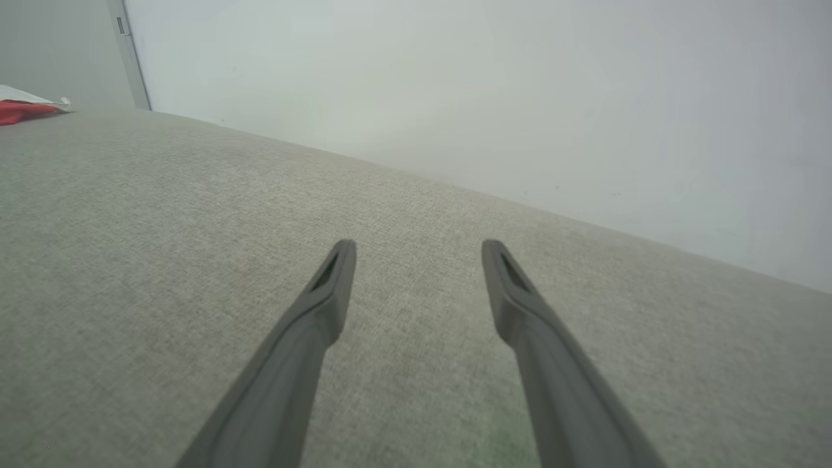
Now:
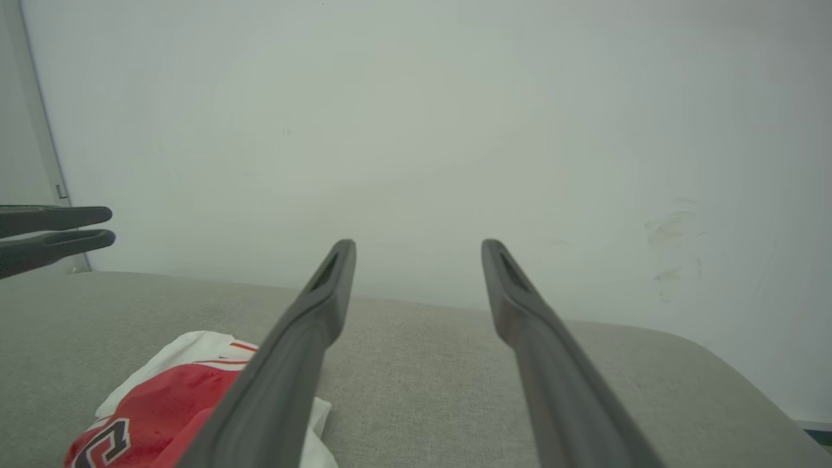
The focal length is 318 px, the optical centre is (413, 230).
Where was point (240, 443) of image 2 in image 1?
on the gripper
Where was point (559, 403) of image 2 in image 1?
on the gripper
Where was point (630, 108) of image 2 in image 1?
out of view
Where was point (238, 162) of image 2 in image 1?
out of view
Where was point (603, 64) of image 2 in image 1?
out of view
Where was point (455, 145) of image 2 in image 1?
out of view
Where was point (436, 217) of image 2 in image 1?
[592, 88]
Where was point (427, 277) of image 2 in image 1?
[548, 187]
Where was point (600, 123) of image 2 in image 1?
out of view
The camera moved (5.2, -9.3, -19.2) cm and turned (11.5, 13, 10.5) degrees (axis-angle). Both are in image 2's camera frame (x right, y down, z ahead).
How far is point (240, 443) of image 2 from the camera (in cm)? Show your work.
In image 1: it moves with the camera, so can't triangulate
Depth by eye: about 5.2 cm
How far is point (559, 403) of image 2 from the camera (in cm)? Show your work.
In image 1: it moves with the camera, so can't triangulate
Depth by eye: about 6.1 cm
